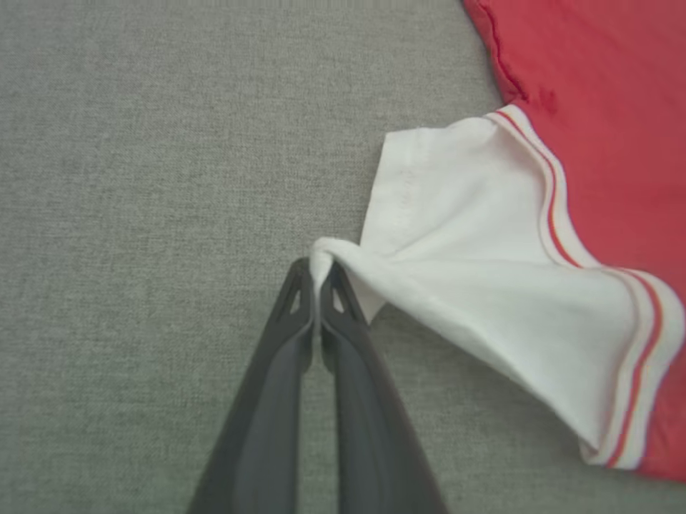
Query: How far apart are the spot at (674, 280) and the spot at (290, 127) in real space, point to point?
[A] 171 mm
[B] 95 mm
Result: A
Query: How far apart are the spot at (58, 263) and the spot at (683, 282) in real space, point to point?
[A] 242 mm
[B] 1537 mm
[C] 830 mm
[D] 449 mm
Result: A
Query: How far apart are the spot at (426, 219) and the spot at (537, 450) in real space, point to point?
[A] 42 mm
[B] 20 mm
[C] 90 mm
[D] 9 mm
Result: C
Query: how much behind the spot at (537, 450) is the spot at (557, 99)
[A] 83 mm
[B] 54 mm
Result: B
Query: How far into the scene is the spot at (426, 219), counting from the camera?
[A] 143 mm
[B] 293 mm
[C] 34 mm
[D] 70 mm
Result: A
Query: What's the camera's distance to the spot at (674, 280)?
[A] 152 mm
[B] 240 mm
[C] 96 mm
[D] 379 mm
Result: A
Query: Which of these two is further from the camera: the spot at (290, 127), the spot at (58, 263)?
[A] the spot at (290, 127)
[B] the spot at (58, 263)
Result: A
